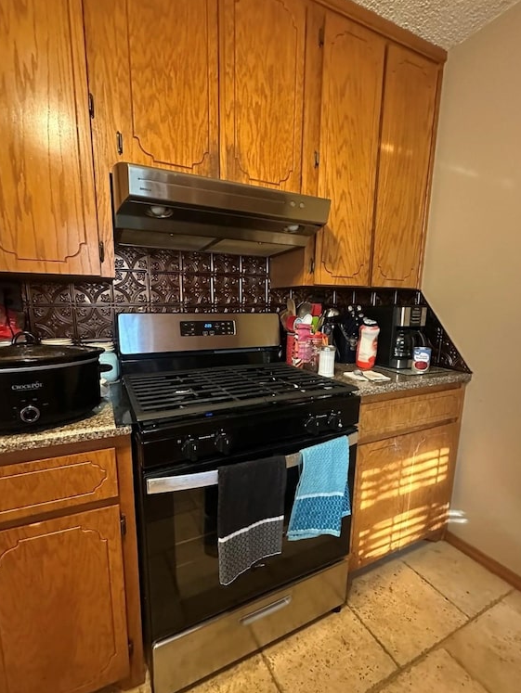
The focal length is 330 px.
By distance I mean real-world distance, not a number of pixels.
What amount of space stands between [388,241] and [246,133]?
883mm

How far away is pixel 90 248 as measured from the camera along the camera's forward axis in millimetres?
1114

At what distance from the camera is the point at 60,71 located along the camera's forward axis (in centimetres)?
102

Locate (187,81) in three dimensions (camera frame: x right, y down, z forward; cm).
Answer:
(-26, -92, 118)

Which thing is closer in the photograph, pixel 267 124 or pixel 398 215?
pixel 267 124

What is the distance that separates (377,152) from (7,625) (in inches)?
86.7

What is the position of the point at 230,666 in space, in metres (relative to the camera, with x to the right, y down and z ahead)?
(-0.11, 1.15, 1.12)

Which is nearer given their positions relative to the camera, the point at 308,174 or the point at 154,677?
the point at 154,677

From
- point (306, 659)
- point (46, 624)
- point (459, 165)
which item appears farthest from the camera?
point (459, 165)

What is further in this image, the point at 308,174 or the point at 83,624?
the point at 308,174

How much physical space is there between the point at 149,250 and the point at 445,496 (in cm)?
193

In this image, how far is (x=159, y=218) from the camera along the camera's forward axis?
1.18 metres

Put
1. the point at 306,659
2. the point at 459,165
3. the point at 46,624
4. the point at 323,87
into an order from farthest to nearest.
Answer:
the point at 459,165, the point at 323,87, the point at 306,659, the point at 46,624

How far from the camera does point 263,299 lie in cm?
177

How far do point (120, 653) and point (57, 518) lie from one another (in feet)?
1.71

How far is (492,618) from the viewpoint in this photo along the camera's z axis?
4.47 ft

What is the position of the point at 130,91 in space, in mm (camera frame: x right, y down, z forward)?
(-432, -838, 1110)

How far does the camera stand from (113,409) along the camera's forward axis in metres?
1.00

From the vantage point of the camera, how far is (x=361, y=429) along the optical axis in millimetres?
1348

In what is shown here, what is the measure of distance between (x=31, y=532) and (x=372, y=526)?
1323mm

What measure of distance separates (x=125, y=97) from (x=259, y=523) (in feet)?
4.77

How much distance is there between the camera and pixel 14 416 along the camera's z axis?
79 centimetres

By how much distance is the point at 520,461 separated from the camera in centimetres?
152
